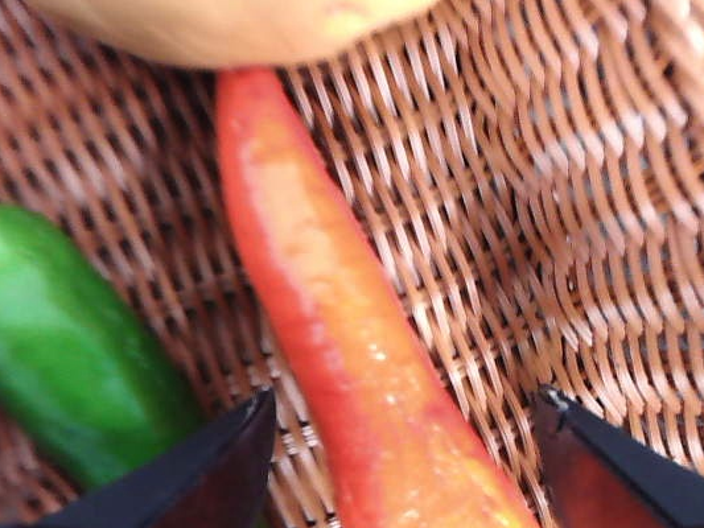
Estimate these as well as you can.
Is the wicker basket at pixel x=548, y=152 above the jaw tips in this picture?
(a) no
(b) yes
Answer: (b)
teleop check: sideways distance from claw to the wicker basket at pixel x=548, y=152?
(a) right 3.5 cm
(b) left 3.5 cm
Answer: (a)
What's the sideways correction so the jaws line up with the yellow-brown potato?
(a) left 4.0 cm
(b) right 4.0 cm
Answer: (a)
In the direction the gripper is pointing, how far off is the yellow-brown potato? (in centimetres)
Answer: 0.7 cm.
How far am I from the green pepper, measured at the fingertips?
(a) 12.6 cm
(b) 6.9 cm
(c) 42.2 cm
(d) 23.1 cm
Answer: (b)
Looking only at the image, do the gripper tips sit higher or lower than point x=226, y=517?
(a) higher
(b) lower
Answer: (a)
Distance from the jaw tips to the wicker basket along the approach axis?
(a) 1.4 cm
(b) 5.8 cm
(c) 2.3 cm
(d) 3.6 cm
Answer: (d)
